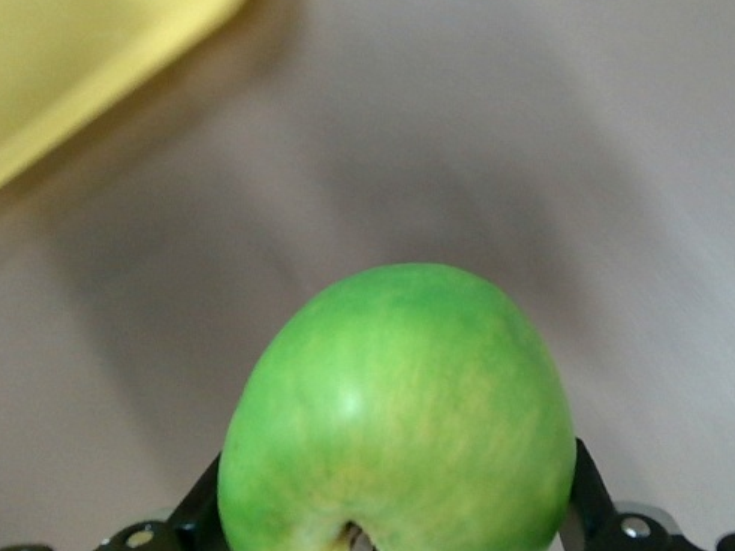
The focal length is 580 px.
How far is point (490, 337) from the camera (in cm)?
11.6
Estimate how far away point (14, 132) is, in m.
0.301
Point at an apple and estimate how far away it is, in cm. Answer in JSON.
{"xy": [398, 457], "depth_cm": 10.0}
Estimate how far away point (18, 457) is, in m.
0.314
